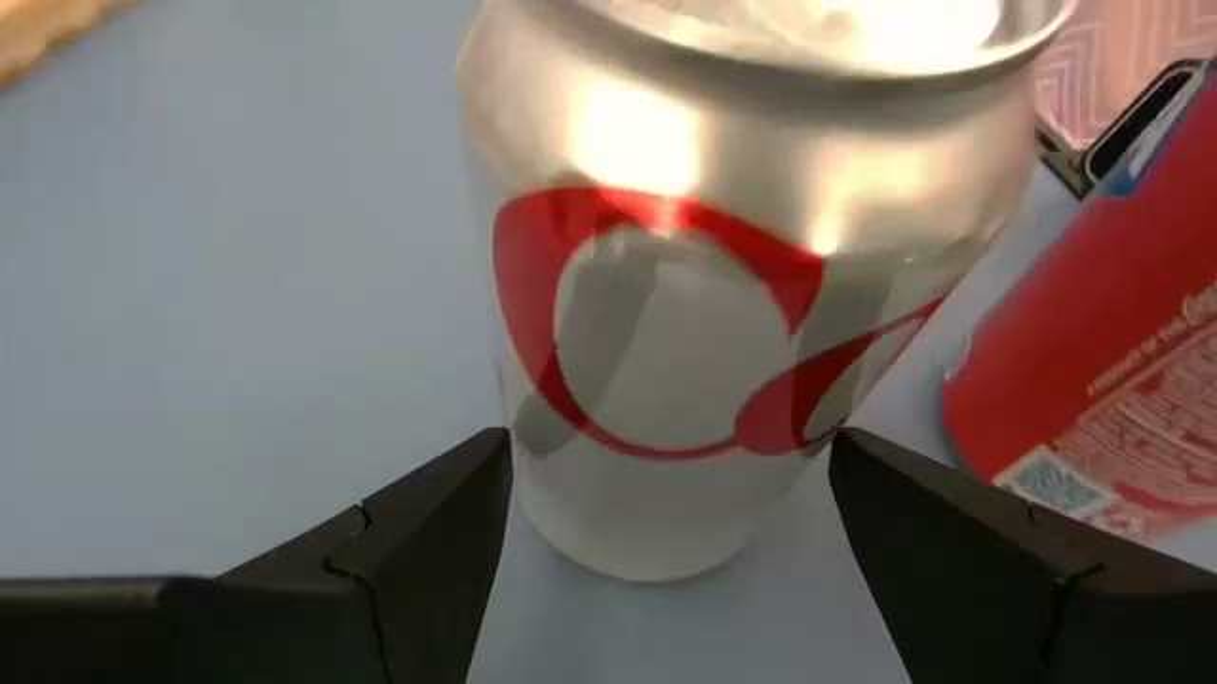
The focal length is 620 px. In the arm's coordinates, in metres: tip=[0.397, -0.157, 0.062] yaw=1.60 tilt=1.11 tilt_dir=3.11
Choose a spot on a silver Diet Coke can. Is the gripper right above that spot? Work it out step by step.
Silver Diet Coke can: pixel (723, 285)
Going straight down, the gripper lands at: (671, 455)
Error right in the picture ~ -0.004 m
Error up in the picture ~ -0.011 m (measured parallel to the ground, though from here the point appears above the landing spot)
Picture right, in the arm's axes = (cos(yaw), sin(yaw)) = (cos(1.60), sin(1.60)) = (-0.029, 1.000)
Picture up, in the arm's axes = (-sin(yaw), cos(yaw)) = (-1.000, -0.029)
Move = error right * picture right + error up * picture up = -0.004 * (-0.029, 1.000) + (-0.011) * (-1.000, -0.029) = (0.011, -0.004) m
Target = tip + move = (0.397, -0.157) + (0.011, -0.004) = (0.408, -0.161) m
Distance to move = sqrt(0.011**2 + (-0.004)**2) = 0.012 m
Lined up (within 0.02 m)? 0.012 < 0.02, so yes
